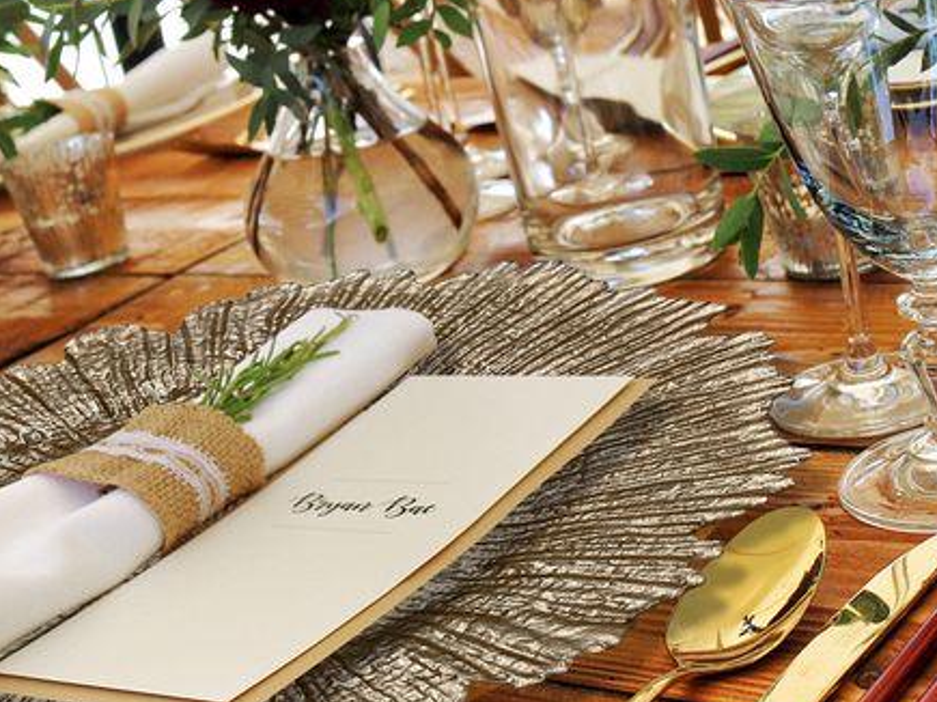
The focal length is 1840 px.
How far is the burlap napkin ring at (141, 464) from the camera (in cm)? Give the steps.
Endpoints: (37, 472), (265, 474)
Real size ≈ 8.6 cm
Size in the image = √((265 − 37)² + (474 − 472)²) = 228 px
Depth = focal length × real size ÷ size in the image = 1840 × 8.6 ÷ 228 = 69.4 cm
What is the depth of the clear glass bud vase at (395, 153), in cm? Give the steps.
Endpoints: (357, 39), (357, 274)
Real size ≈ 13.1 cm
Size in the image = 274 − 39 = 235 px
Depth = focal length × real size ÷ size in the image = 1840 × 13.1 ÷ 235 = 102.6 cm
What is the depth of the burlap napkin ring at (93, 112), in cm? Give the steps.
Endpoints: (60, 109), (127, 109)
Real size ≈ 4.9 cm
Size in the image = 127 − 60 = 67 px
Depth = focal length × real size ÷ size in the image = 1840 × 4.9 ÷ 67 = 134.6 cm
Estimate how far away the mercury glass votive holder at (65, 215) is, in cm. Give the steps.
Endpoints: (54, 139), (98, 274)
Real size ≈ 10.0 cm
Size in the image = √((98 − 54)² + (274 − 139)²) = 142 px
Depth = focal length × real size ÷ size in the image = 1840 × 10.0 ÷ 142 = 129.6 cm
